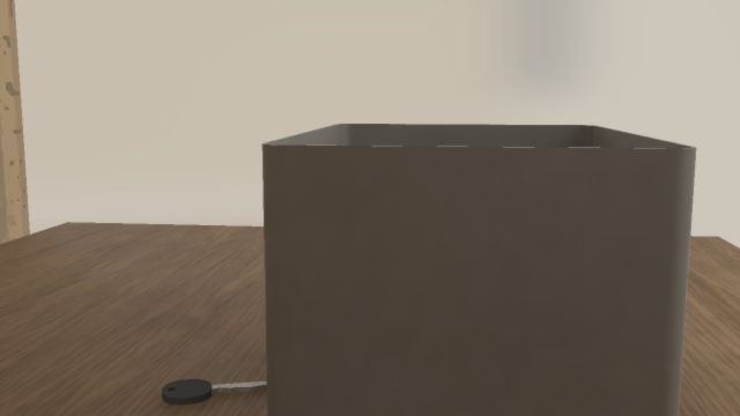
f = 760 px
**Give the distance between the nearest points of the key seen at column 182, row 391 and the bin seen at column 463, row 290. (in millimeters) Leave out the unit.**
12

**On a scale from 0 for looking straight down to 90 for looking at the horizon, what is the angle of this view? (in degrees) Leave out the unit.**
81

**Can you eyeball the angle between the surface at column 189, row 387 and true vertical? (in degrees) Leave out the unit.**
90

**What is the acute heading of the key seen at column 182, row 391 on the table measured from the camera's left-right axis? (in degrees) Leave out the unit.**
11

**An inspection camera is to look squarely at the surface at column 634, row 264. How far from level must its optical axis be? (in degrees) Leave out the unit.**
0

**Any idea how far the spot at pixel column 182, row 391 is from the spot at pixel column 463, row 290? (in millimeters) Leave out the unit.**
163

